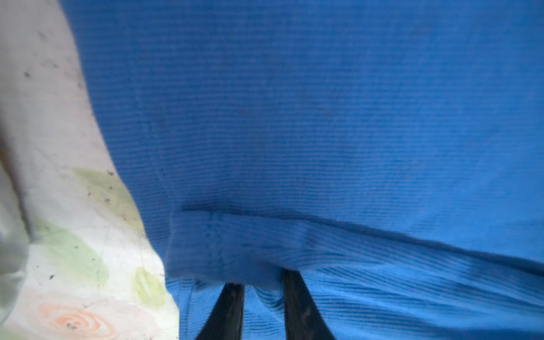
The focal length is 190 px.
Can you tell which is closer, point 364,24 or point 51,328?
point 364,24

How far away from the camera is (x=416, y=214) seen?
75mm

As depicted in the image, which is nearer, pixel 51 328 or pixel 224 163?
pixel 224 163

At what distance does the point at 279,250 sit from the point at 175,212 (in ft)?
0.14

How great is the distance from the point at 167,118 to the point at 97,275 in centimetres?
10.4

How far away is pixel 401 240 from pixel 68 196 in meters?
0.14

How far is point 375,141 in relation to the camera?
63mm

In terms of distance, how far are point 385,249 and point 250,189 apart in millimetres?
60

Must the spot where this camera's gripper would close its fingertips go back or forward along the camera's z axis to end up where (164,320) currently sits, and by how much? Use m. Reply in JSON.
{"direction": "forward", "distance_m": 0.030}

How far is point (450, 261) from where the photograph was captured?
0.08m

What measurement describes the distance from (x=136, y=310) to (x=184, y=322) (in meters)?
0.04

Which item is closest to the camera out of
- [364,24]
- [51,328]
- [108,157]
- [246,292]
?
[364,24]

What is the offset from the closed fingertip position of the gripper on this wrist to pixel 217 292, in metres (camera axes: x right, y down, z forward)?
(-0.023, 0.008, -0.001)

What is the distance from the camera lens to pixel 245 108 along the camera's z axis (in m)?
0.06

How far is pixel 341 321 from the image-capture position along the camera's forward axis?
9.8cm

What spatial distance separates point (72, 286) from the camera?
110 mm

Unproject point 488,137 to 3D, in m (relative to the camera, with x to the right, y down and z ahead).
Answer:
(0.070, -0.008, 0.060)

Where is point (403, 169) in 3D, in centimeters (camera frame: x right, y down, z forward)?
(4.8, 0.2, 6.7)

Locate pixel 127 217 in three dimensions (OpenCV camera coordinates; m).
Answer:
(-0.061, 0.022, 0.085)

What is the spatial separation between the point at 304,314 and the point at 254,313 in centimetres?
5.3

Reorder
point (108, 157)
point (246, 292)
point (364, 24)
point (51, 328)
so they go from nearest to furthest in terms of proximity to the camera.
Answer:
1. point (364, 24)
2. point (108, 157)
3. point (246, 292)
4. point (51, 328)

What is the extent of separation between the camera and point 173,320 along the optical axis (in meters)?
0.12

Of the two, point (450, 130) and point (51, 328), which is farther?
point (51, 328)

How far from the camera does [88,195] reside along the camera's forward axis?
0.263ft

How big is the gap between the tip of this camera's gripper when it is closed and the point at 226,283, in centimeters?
2.5

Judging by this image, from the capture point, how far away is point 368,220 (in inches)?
3.05

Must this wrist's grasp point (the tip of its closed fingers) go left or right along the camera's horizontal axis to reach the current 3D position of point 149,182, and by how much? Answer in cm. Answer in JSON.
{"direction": "left", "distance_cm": 4.2}
